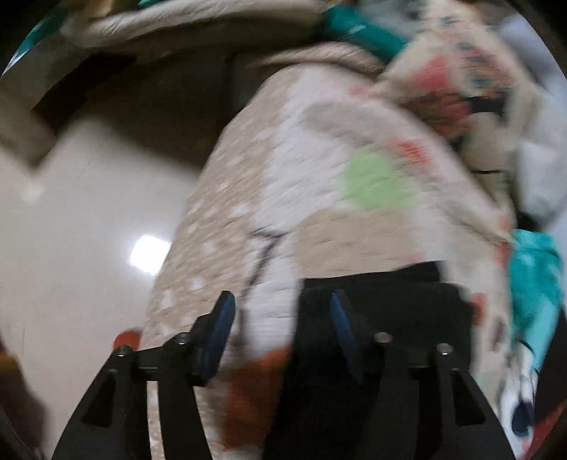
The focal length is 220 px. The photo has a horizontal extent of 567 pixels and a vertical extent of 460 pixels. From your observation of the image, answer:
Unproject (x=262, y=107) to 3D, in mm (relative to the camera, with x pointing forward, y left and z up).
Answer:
(225, 24, 156)

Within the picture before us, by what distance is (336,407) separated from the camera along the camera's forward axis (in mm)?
103

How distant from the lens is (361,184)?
0.628 feet

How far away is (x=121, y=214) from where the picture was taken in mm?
439

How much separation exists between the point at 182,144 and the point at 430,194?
613mm

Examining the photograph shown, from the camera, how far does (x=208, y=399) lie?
0.379ft

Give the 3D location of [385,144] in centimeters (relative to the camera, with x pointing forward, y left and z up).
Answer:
(22.3, -12.3, 11.3)

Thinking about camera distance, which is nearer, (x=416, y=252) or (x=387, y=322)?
(x=387, y=322)

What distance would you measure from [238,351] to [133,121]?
76.5cm

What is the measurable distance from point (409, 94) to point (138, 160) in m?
0.663

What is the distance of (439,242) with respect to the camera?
0.210 meters

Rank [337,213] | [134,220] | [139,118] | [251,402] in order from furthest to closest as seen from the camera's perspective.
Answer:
[139,118] > [134,220] > [337,213] > [251,402]

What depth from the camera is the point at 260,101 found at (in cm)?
23.4

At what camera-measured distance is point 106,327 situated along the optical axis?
1.141 ft

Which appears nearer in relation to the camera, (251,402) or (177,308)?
(251,402)

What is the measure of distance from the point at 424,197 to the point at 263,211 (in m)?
0.194

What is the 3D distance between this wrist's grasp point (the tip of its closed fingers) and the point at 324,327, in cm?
3.7

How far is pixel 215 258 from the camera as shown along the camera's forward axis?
0.518ft

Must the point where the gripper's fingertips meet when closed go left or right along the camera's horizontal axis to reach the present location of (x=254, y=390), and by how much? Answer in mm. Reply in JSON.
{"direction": "left", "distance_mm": 19}

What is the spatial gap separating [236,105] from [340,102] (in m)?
0.358

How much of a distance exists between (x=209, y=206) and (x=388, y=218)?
0.164m

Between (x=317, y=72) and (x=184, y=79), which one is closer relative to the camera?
(x=317, y=72)

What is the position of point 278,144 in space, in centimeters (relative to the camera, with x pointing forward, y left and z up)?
(19.3, 0.5, 8.9)

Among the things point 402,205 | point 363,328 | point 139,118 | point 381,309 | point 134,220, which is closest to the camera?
point 363,328

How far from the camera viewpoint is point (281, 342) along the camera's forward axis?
0.440 ft

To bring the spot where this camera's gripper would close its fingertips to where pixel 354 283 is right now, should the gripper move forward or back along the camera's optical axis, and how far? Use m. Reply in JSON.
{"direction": "forward", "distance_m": 0.023}

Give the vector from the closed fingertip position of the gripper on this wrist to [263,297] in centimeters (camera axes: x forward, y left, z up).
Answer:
(1.4, 1.3, -0.6)
